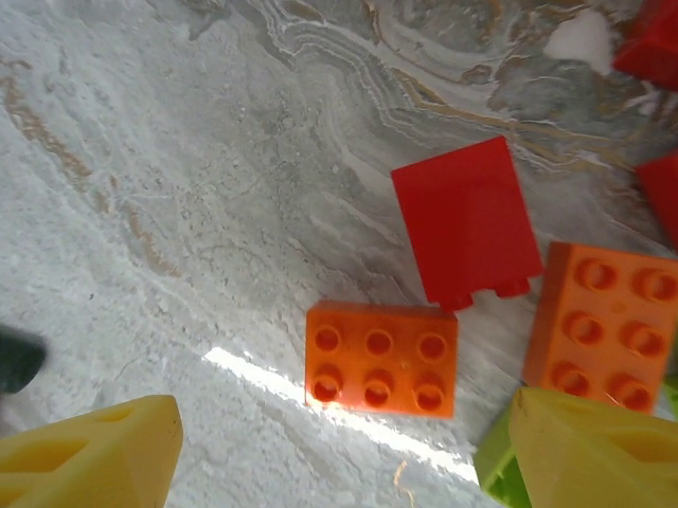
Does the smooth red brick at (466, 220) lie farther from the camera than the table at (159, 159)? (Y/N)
N
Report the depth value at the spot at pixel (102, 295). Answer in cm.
It's 16.6 centimeters away.
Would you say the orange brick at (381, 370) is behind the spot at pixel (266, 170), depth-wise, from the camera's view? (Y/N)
N
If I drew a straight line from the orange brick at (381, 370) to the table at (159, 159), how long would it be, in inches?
Just about 4.5 inches.
